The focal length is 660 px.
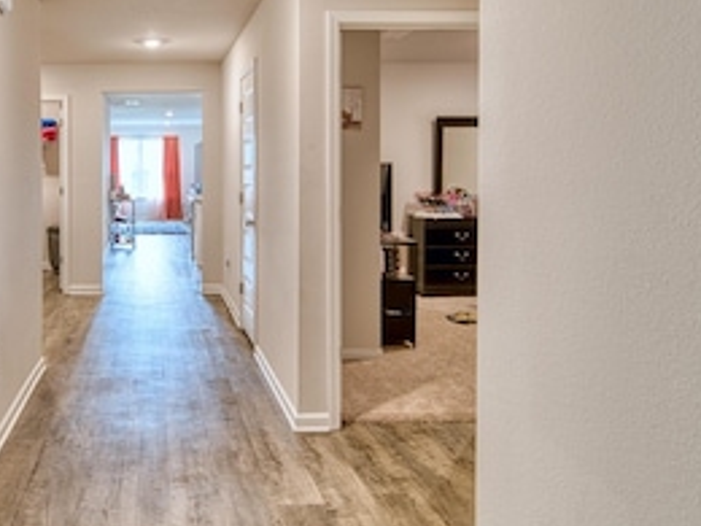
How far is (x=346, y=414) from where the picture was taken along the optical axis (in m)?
3.65

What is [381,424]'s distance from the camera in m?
3.56

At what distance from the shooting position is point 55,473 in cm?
257

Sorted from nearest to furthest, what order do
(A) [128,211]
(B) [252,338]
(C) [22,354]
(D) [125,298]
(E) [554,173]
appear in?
(E) [554,173] < (C) [22,354] < (B) [252,338] < (D) [125,298] < (A) [128,211]

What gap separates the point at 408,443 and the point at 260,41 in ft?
8.03

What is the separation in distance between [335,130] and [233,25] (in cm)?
207

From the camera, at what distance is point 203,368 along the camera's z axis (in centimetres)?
423

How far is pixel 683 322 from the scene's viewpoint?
98 cm

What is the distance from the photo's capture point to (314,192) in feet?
10.5

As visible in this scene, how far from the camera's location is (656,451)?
41.2 inches

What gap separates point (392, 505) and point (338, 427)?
72 centimetres

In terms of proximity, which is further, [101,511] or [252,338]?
[252,338]

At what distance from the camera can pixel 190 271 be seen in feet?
26.7

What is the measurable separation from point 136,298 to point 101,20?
2924 millimetres

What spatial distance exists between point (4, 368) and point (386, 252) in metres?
3.02

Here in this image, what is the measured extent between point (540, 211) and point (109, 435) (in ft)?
7.93

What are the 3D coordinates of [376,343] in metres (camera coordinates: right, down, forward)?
(0.10, 0.52, 4.77)

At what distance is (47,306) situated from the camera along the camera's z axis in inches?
221

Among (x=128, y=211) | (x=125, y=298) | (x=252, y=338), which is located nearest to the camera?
(x=252, y=338)

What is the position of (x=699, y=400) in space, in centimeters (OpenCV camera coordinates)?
(38, 15, 97)

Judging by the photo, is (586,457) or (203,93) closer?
(586,457)

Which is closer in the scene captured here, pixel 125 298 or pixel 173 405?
pixel 173 405

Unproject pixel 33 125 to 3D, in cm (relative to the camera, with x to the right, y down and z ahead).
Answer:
(-181, -78, 342)
